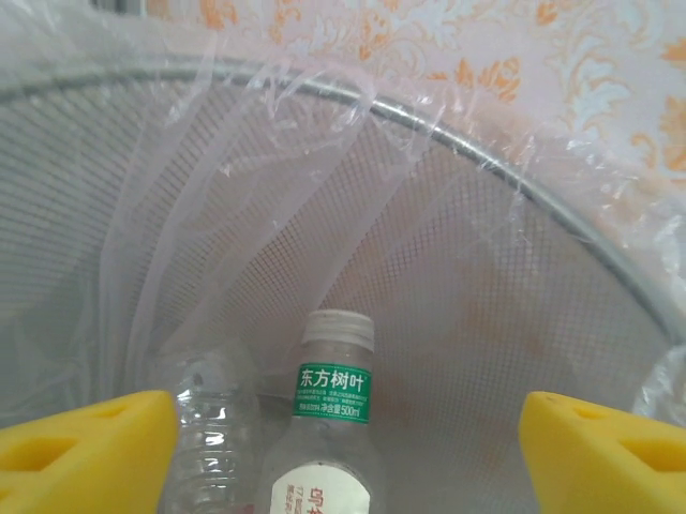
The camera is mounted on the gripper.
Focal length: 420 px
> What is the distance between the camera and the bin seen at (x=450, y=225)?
about 0.181 m
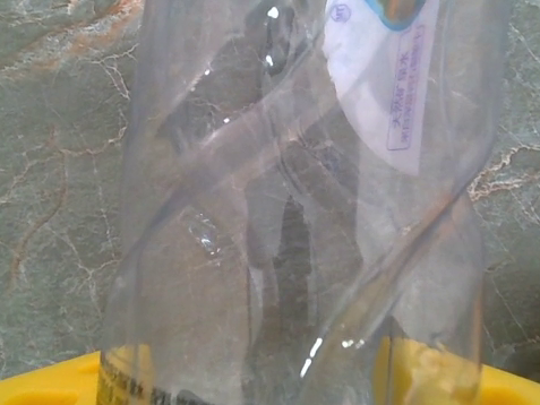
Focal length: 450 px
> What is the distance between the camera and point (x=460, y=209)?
about 0.135 m
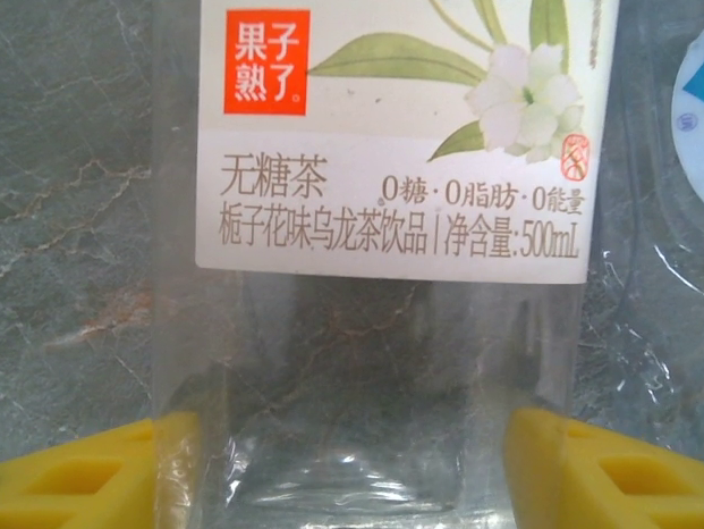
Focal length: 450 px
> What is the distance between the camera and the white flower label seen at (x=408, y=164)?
about 0.059 m
